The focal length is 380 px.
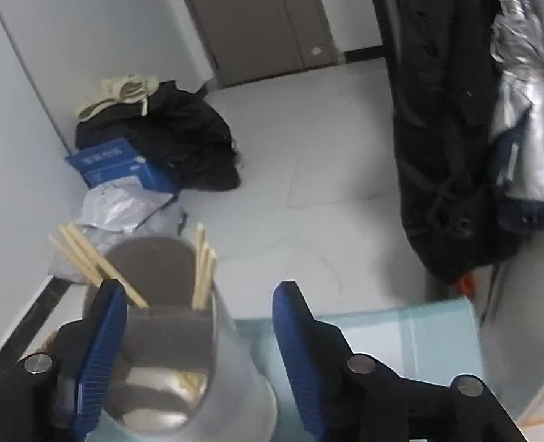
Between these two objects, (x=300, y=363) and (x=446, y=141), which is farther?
(x=446, y=141)

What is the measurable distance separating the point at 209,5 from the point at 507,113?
236.1 cm

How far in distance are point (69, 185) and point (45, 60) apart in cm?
49.7

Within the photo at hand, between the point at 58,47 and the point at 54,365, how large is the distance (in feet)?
5.089

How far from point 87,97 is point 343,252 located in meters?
1.173

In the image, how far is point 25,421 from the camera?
57 mm

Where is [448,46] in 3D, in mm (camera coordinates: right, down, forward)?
(177, -159, 311)

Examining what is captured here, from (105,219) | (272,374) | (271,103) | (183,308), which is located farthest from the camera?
(271,103)

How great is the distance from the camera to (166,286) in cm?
25.5

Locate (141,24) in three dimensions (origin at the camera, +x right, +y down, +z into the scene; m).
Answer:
(-0.681, -1.074, 1.790)

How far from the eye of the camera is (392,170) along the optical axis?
1257 millimetres

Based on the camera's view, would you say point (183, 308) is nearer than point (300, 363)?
No

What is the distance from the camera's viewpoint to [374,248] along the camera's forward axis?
101.5cm

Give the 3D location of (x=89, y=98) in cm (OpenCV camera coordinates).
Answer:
(-74.4, -50.7, 139.1)

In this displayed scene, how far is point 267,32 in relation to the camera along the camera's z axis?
2248 millimetres

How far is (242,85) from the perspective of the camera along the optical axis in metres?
2.454

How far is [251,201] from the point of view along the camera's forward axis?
1.345 metres

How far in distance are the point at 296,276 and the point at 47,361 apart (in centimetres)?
95.2

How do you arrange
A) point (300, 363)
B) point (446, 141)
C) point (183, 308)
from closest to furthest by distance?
point (300, 363), point (183, 308), point (446, 141)

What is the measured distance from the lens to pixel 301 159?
1488mm

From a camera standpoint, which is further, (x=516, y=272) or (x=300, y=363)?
(x=516, y=272)

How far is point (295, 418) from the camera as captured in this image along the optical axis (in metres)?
0.295

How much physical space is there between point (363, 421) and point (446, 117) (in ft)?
1.190
